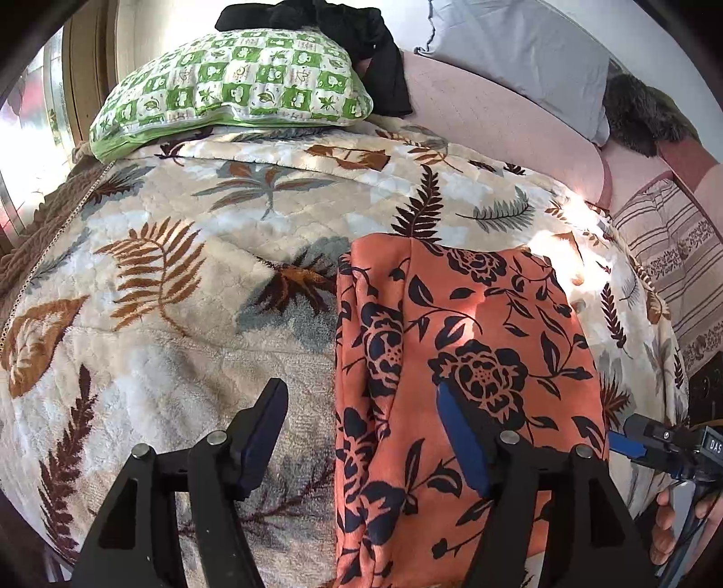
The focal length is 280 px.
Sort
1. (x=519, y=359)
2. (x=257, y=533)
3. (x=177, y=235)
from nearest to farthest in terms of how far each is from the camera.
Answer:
(x=257, y=533) → (x=519, y=359) → (x=177, y=235)

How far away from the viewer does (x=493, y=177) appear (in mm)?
448

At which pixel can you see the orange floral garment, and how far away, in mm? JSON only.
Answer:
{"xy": [470, 343], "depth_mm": 179}

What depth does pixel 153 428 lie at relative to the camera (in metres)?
0.13

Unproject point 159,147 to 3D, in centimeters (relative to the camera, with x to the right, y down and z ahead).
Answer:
(-32.9, -26.9, 30.5)

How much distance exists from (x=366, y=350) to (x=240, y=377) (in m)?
0.09

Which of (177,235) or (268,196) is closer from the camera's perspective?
(177,235)

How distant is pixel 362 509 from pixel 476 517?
0.07 m

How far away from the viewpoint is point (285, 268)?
229 mm

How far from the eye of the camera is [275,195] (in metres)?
0.30

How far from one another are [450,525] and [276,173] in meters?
0.40

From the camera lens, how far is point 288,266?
0.23m

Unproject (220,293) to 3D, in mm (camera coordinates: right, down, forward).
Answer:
(-116, -15, 209)

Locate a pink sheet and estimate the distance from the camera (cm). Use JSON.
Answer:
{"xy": [488, 118], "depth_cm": 44.6}

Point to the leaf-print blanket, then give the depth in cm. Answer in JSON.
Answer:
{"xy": [180, 281], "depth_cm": 20.9}

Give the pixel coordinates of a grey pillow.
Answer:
[519, 59]

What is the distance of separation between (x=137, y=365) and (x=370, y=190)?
324 mm

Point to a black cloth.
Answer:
(361, 32)

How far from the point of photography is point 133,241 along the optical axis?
22.4 centimetres

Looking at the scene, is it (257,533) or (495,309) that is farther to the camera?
(495,309)

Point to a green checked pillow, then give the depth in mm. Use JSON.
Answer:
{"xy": [235, 91], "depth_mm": 280}

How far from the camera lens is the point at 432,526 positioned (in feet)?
0.37

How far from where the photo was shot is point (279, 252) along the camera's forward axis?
0.25 meters
